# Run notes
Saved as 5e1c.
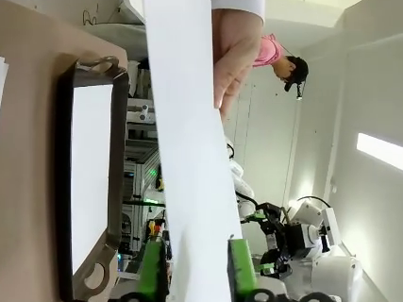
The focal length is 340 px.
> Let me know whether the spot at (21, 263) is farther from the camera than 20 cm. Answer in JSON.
{"value": true}
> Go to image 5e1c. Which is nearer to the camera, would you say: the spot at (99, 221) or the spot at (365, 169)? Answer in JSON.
{"value": "spot at (99, 221)"}
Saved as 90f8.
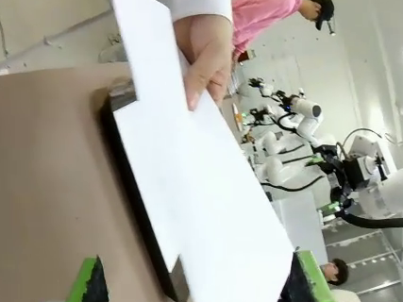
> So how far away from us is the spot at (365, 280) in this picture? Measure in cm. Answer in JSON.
{"value_cm": 388.8}
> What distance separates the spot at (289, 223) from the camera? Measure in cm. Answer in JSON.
{"value_cm": 248.4}
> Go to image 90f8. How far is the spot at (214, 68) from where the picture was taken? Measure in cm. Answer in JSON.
{"value_cm": 33.1}
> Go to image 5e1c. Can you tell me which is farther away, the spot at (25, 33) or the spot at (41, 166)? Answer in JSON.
{"value": "spot at (41, 166)"}
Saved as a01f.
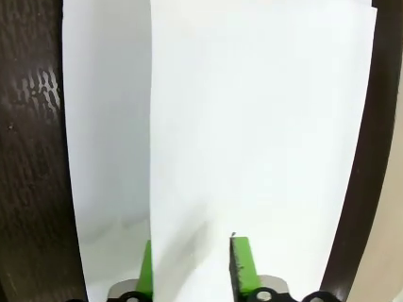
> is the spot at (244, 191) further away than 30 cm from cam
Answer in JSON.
{"value": false}
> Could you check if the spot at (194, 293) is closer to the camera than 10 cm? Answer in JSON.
{"value": false}
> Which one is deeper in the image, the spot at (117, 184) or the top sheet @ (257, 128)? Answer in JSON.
{"value": "top sheet @ (257, 128)"}
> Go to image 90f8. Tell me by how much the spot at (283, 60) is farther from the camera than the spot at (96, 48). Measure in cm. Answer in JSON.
{"value_cm": 258.6}
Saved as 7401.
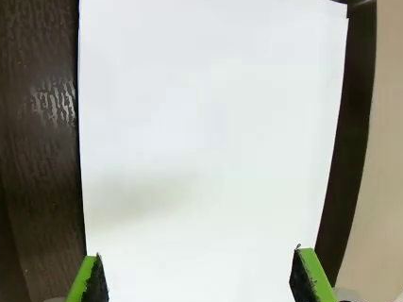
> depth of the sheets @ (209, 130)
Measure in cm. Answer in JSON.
{"value_cm": 20.6}
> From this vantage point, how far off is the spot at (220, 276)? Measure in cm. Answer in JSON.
{"value_cm": 24.8}
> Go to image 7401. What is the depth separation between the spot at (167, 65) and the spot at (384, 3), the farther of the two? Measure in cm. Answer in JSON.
{"value_cm": 12.4}
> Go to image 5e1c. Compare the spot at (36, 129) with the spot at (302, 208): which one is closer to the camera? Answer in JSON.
{"value": "spot at (36, 129)"}
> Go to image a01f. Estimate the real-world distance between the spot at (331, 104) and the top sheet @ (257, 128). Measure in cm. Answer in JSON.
{"value_cm": 7.4}
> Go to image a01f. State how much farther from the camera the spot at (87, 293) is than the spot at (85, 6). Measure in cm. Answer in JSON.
{"value_cm": 4.1}
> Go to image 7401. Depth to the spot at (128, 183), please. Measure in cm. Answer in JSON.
{"value_cm": 18.3}
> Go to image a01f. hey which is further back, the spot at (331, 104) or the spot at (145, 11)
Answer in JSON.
{"value": "spot at (331, 104)"}
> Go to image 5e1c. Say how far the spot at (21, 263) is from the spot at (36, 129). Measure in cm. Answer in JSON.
{"value_cm": 15.9}
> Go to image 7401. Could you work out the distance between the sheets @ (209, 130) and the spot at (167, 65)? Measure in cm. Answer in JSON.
{"value_cm": 4.9}
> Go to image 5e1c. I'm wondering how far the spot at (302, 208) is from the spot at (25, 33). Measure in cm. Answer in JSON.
{"value_cm": 60.2}
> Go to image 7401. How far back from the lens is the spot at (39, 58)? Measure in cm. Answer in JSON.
{"value_cm": 14.4}
